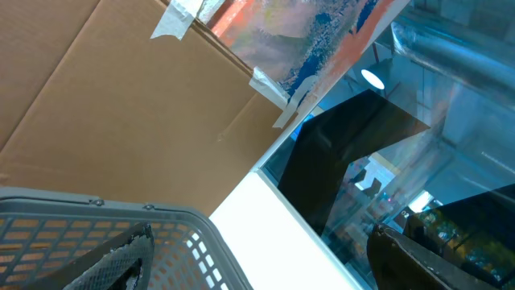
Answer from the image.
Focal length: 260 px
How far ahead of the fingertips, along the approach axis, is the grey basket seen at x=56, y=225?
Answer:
23 centimeters
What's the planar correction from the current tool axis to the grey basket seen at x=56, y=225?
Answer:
left 31 centimeters and down 21 centimeters
